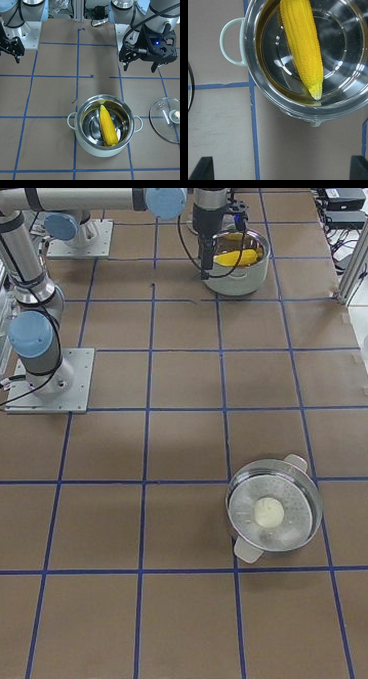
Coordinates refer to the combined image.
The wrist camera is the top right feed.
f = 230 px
In the direction the gripper is pointing, how far off is the pot at pixel (252, 42), in centimeters? Reply in plain English. Answer: 20.2cm ahead.
In the direction the gripper is pointing, how far off is the corn at pixel (303, 42), in centimeters? Reply in plain English. Answer: 23.5cm ahead.
How far sideways must you move the gripper to be aligned with the pot at pixel (252, 42), in centimeters? Reply in plain English. Answer: It comes to 3.5cm to the left.
How far to the side of the end effector does the corn at pixel (303, 42) lie, in centimeters? Reply in plain English. Answer: It comes to 4.5cm to the right.
